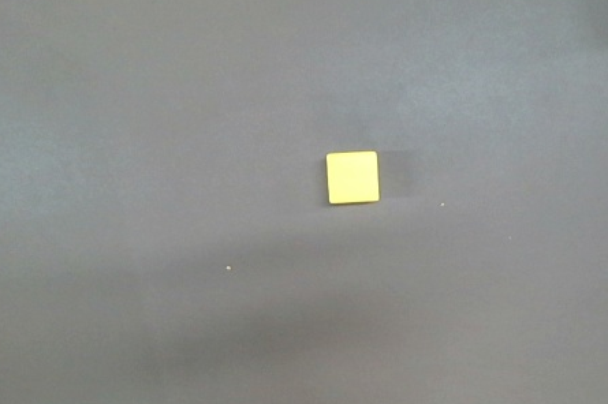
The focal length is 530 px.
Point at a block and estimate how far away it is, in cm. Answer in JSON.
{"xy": [353, 178], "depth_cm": 52.6}
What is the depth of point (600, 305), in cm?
58.0
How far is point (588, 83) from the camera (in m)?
0.539
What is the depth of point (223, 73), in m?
0.553
